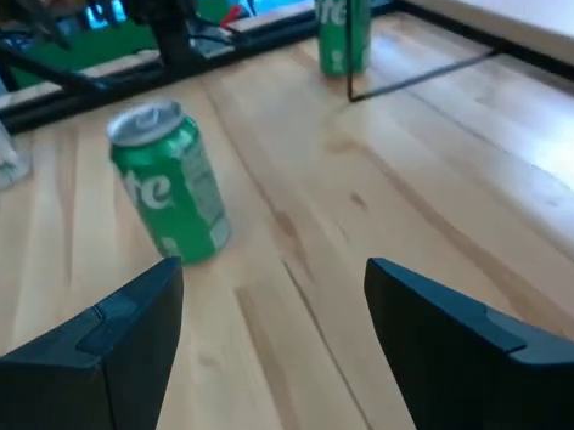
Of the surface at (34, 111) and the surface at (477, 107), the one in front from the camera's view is the surface at (477, 107).
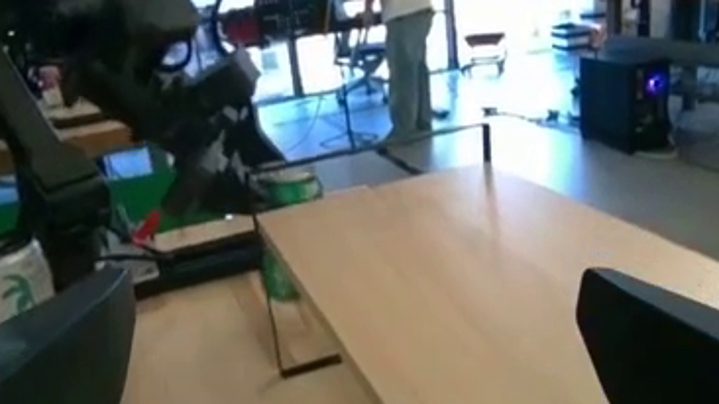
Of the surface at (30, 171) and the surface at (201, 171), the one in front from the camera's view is the surface at (201, 171).
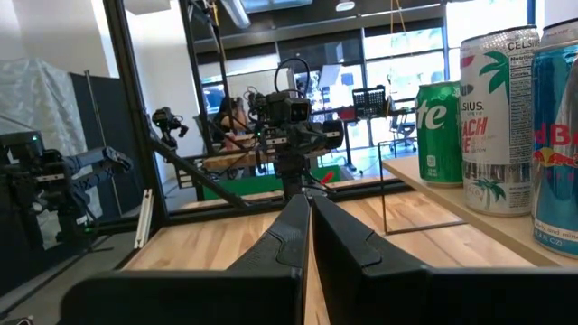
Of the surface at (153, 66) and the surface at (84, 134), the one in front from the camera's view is the surface at (84, 134).
